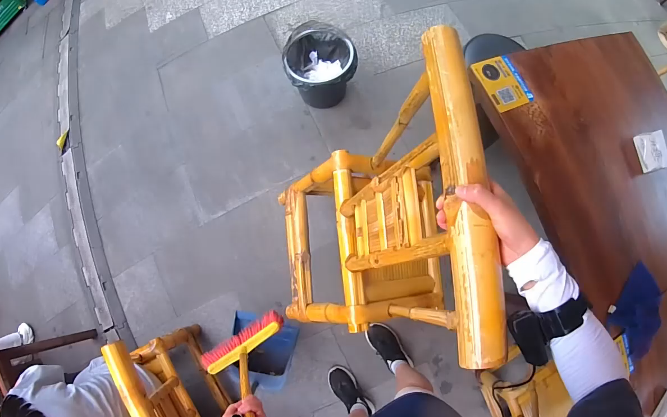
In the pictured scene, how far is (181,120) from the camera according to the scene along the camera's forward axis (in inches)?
57.93

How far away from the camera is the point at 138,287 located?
1.347 meters

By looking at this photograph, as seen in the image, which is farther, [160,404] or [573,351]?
[160,404]

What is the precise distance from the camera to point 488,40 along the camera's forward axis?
39.63 inches

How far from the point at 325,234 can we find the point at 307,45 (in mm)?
810

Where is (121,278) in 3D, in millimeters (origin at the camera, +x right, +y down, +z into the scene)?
(-990, 286, 1361)

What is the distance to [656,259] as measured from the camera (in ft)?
1.949

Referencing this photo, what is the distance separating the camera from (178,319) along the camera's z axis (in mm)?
1352

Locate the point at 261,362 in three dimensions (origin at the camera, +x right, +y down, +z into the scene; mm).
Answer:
(-265, 543, 1133)

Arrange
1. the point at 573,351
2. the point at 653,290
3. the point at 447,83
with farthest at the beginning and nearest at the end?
the point at 653,290
the point at 447,83
the point at 573,351

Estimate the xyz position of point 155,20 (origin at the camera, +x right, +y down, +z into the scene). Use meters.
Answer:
(-1.039, -1.120, 1.598)

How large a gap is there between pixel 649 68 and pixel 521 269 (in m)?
0.956

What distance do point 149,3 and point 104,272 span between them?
1.583 meters

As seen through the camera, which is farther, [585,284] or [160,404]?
[160,404]

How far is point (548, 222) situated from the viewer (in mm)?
626

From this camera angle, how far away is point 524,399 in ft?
2.934

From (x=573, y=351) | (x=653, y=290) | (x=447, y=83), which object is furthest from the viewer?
(x=653, y=290)

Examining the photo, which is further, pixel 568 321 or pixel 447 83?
pixel 447 83

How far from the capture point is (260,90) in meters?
1.490

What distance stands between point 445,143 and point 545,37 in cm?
179.7

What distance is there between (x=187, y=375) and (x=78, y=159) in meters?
1.252

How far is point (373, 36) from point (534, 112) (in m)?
1.097

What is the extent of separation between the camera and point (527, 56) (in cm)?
67.4
